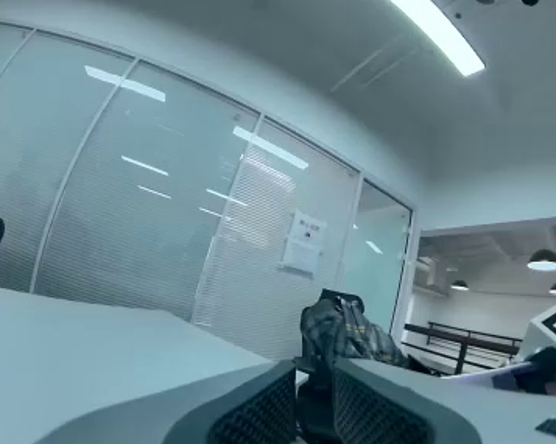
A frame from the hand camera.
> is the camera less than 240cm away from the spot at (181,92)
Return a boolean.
true
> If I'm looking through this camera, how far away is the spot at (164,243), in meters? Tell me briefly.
The camera is separated from the spot at (164,243) by 1.471m.
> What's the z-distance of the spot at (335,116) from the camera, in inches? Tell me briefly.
The camera is separated from the spot at (335,116) by 87.2in.
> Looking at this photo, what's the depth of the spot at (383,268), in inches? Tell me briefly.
Measured from the camera, the spot at (383,268) is 90.2in away.
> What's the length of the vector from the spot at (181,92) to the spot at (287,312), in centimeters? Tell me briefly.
distance from the spot at (181,92) to the spot at (287,312) is roughly 184.5cm
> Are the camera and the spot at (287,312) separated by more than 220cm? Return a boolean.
false
